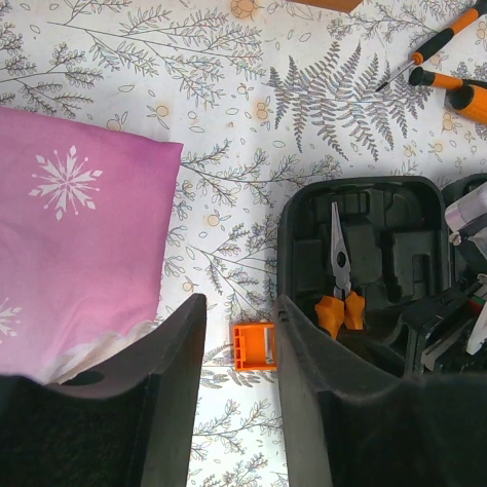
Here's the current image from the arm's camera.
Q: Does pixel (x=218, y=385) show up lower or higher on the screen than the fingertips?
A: Pixel (x=218, y=385) is lower in the photo.
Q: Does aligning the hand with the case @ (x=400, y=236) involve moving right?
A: yes
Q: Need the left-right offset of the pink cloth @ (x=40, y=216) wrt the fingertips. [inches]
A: The side offset from the fingertips to the pink cloth @ (x=40, y=216) works out to 4.7in left.
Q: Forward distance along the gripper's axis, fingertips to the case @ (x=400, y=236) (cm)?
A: Only counting the approach direction, the case @ (x=400, y=236) is forward of the fingertip plane by 13.7cm.
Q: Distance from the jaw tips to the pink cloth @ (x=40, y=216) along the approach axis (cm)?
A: The remaining forward travel before the fingers are even with the pink cloth @ (x=40, y=216) is 8.8cm.
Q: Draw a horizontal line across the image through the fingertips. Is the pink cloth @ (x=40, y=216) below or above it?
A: In the image, the pink cloth @ (x=40, y=216) is above the fingertips.
